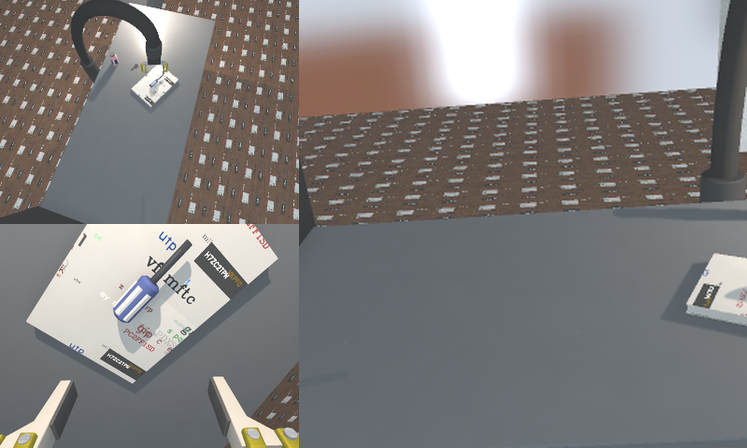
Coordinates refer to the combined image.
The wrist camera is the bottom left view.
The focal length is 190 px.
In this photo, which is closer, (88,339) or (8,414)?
(88,339)

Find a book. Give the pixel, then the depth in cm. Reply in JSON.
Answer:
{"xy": [177, 300], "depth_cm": 22.3}

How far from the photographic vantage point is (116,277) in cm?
20.6

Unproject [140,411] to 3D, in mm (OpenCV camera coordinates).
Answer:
(-17, 137, 353)

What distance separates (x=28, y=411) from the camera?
0.344 m

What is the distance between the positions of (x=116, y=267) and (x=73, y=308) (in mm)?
70

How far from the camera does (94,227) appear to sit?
18.1cm

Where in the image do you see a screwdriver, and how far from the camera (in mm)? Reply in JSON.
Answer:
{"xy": [145, 289], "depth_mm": 190}

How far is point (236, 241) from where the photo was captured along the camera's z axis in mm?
191

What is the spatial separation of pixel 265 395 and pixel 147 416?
8.32 inches

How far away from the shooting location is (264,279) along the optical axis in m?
0.228

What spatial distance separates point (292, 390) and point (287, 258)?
1.696 m

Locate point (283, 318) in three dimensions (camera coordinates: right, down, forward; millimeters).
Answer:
(177, -23, 257)

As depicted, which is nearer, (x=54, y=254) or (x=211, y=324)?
(x=54, y=254)

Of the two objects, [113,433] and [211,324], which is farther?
[113,433]

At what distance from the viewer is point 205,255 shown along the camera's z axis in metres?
0.197

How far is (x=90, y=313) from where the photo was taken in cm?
22.9

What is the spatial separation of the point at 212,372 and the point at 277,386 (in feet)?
4.973

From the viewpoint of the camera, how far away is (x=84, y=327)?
0.239 m
